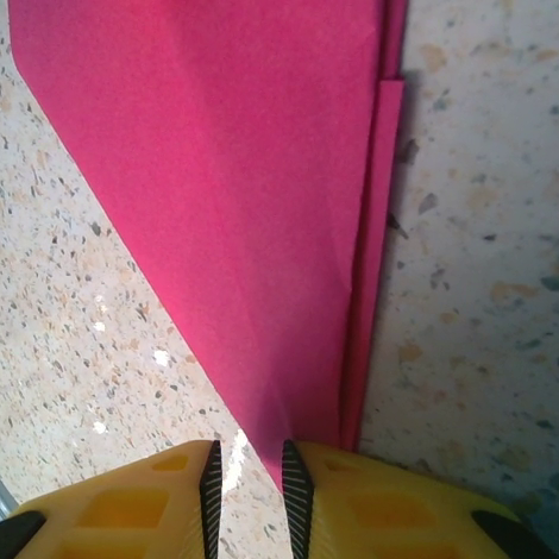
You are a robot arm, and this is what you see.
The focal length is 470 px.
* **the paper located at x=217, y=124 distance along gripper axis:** 0.6 inches
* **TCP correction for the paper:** 0.3 inches to the left; 2.5 inches up
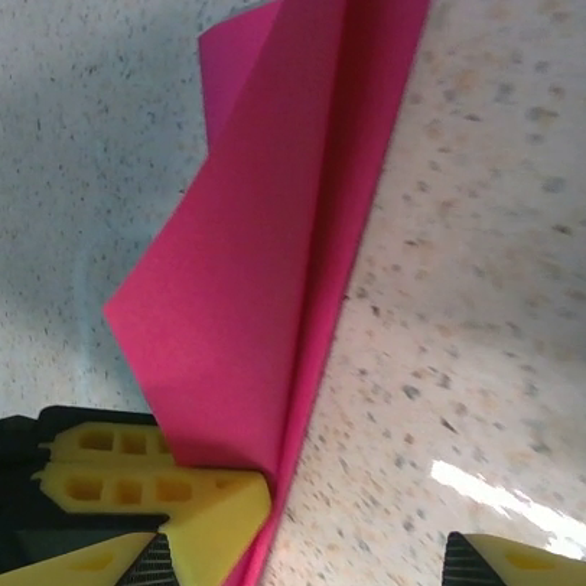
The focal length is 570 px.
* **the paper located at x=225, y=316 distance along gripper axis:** 2.3 inches
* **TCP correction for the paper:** 0.8 inches to the left; 0.8 inches up
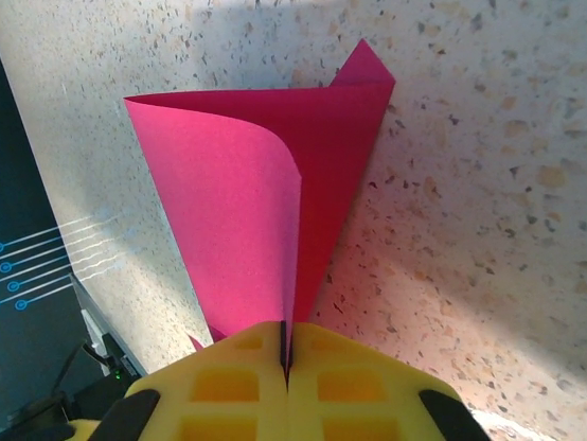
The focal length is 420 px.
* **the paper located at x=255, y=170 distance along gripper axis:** 1.5 inches
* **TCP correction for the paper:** 0.4 inches to the left; 1.0 inches up
